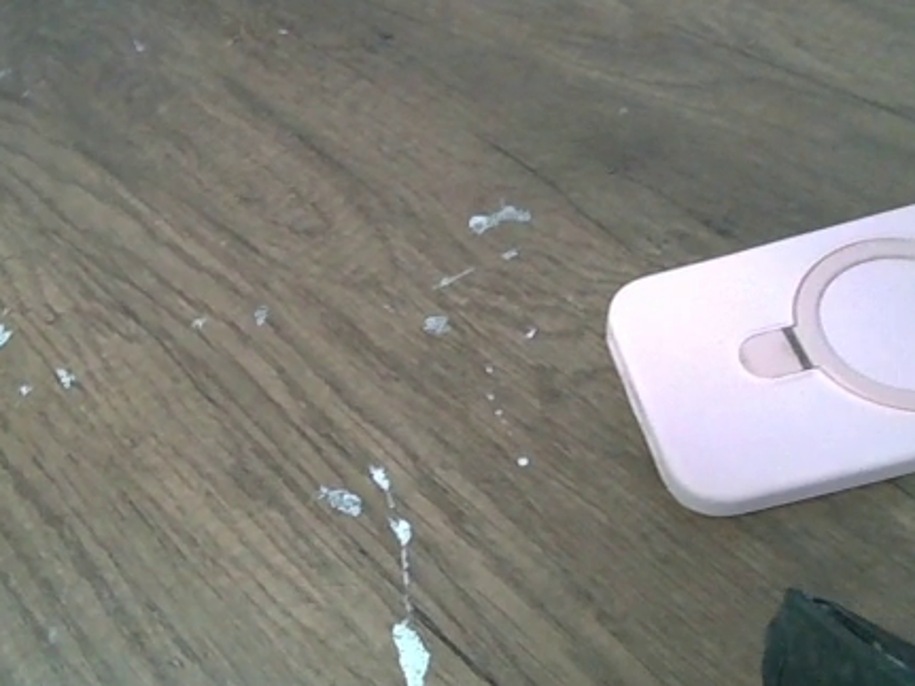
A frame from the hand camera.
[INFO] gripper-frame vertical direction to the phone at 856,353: down
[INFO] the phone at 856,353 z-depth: 22.6 cm
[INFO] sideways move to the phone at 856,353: 13.2 cm right
